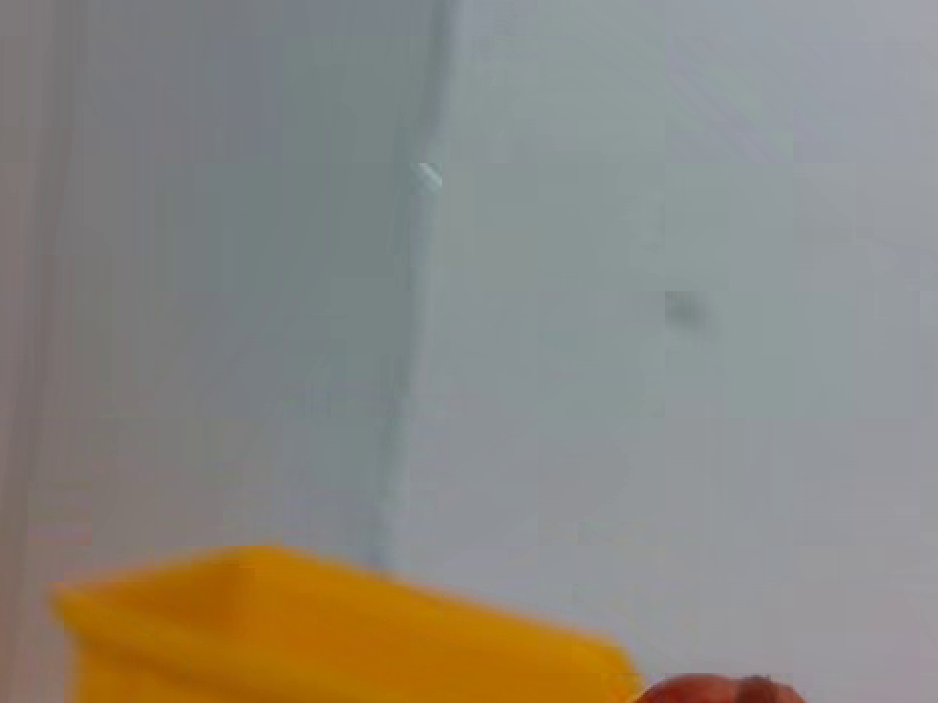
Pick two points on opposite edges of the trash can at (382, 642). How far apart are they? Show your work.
Real size ≈ 21.0 cm
Edge pixels: (76, 642), (604, 642)
Apparent size = 604 - 76 = 528 px
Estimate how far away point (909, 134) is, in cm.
80.5
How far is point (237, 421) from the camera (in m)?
0.706
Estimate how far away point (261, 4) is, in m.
0.681
